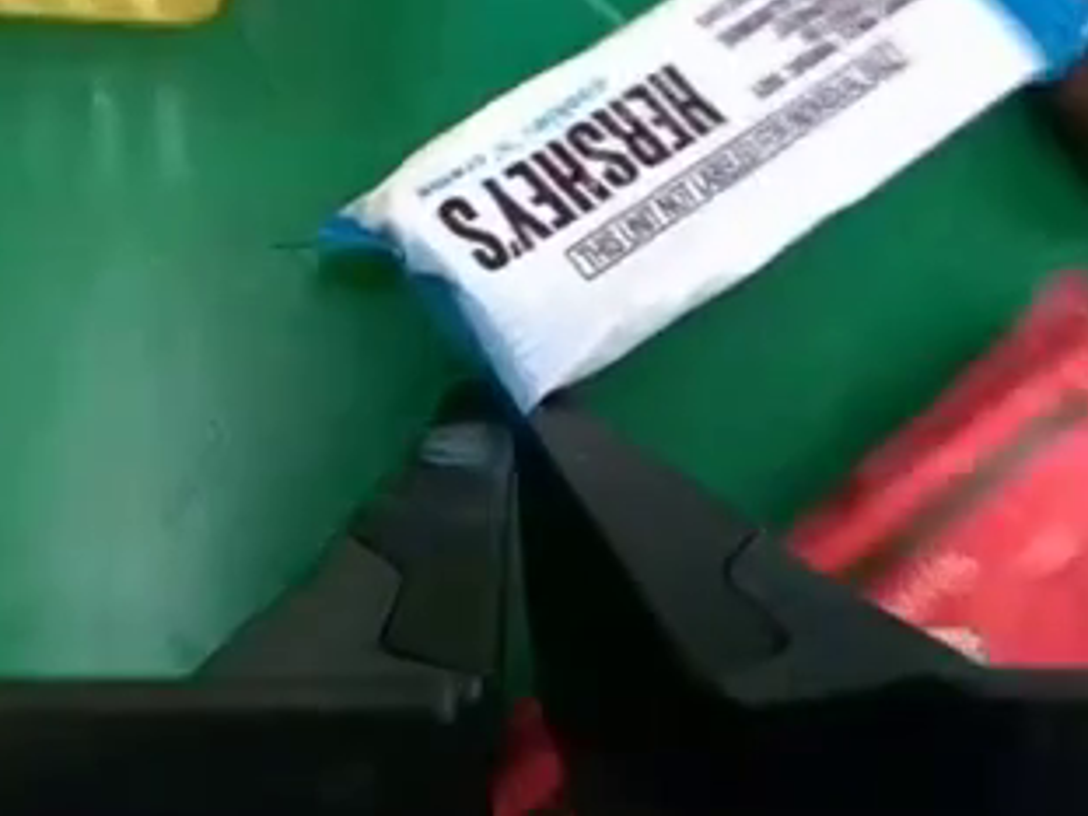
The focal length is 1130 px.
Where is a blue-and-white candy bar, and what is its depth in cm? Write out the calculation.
Pixel: (715, 106)
Endpoints: (642, 14), (792, 242)
Size in the image = √((792 - 642)² + (242 - 14)²) = 273 px
Real size ≈ 2.8 cm
Distance = focal length × real size / size in the image = 1130 × 2.8 / 273 = 11.6 cm
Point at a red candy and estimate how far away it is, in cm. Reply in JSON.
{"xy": [1030, 523], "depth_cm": 10.8}
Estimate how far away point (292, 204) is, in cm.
12.8
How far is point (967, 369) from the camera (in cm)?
12.7
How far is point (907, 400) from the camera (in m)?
0.125
